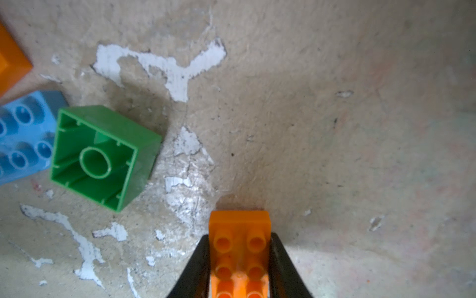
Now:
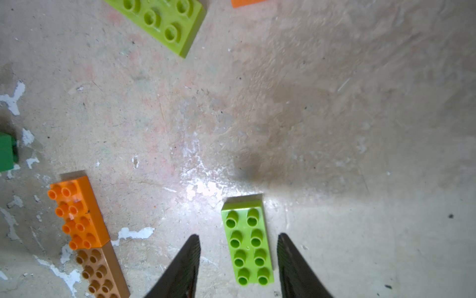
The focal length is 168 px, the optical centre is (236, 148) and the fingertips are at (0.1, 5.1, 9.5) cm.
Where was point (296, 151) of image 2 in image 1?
out of view
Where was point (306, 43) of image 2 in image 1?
out of view
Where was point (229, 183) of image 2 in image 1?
out of view
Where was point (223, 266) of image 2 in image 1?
out of view
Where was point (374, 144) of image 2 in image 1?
out of view
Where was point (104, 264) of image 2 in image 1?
out of view
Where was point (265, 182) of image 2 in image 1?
out of view
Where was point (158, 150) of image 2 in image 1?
[424, 217]
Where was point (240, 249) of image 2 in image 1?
out of view
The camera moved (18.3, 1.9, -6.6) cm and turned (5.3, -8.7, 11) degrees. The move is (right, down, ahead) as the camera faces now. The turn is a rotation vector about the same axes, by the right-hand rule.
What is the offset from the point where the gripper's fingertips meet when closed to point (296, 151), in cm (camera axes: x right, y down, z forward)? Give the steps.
Match in image 1: out of view, so can't triangulate
Depth by eye ≈ 12.0 cm
Right of the camera = (x - centre x) * depth / focal length = (296 - 236) * 12.0 / 168 = 4.3 cm
Down from the camera = (y - centre y) * depth / focal length = (151 - 148) * 12.0 / 168 = 0.2 cm
Offset = (right, down, depth) - fingertips = (4.3, 0.2, 12.0) - (0.1, 5.1, 9.5) = (4.2, -4.9, 2.5) cm
Is that point where the fingertips would close? no
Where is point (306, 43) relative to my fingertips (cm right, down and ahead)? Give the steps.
Match in image 1: out of view, so can't triangulate
Depth by eye ≈ 10.5 cm
Right of the camera ≈ 4.4 cm
Down from the camera ≈ -6.1 cm
Offset = (right, down, depth) - fingertips = (4.4, -6.1, 10.5) - (0.1, 5.1, 9.5) = (4.3, -11.2, 1.0) cm
Is that point where the fingertips would close? no
